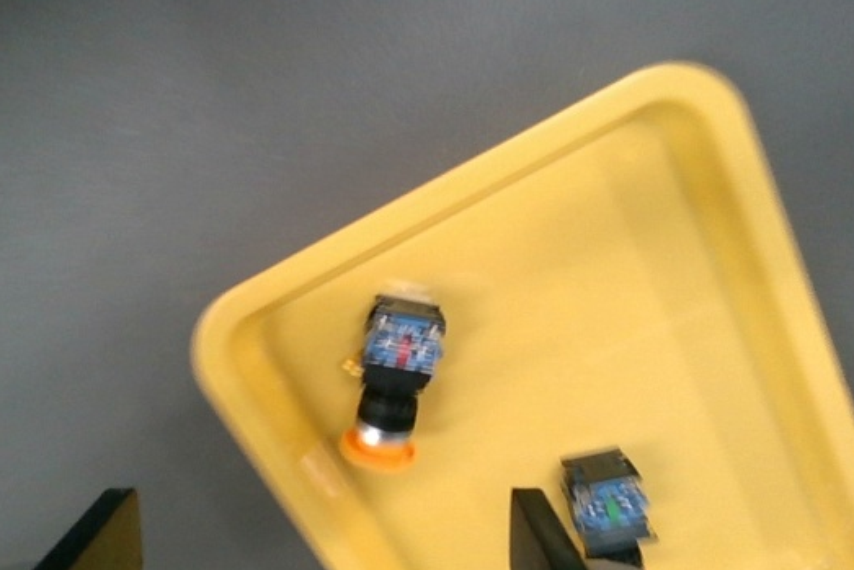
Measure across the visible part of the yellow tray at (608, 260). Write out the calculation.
Physical size ~ 27.2 cm
Opposite edges: (294, 521), (824, 331)
Size in the image = sqrt((824 - 294)**2 + (521 - 331)**2) = 563 px
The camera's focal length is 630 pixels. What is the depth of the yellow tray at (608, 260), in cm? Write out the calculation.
Distance from the camera = focal length * physical size / size in the image = 630 * 27.2 / 563 = 30.4 cm
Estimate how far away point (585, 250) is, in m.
0.305
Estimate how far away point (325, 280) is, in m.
0.308
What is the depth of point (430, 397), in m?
0.328
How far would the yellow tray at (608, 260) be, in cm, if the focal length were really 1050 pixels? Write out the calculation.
Distance from the camera = focal length * physical size / size in the image = 1050 * 27.2 / 563 = 50.7 cm
